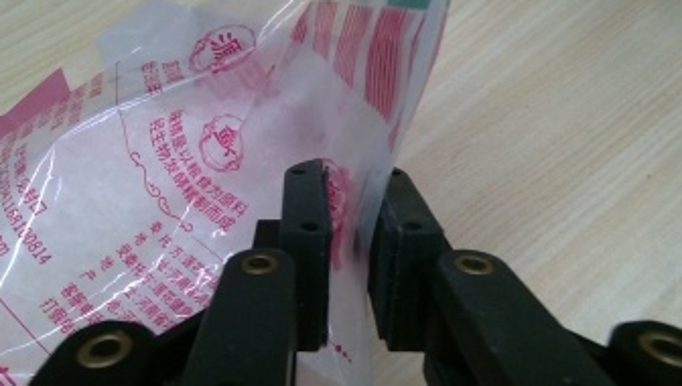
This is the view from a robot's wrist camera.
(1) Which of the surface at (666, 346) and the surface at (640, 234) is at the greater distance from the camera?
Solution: the surface at (640, 234)
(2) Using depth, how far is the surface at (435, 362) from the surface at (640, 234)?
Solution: 10.7 cm
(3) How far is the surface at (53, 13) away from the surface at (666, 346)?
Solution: 23.0 cm
